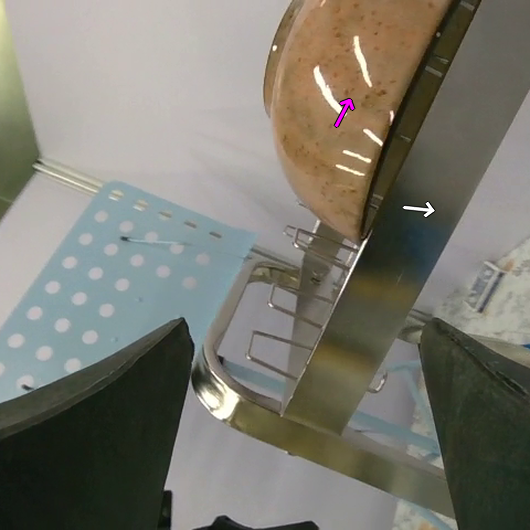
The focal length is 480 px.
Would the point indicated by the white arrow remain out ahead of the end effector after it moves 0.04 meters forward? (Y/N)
Y
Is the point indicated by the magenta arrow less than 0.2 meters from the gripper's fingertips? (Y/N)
Y
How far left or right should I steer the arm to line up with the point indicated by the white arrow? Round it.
right: 0.05 meters
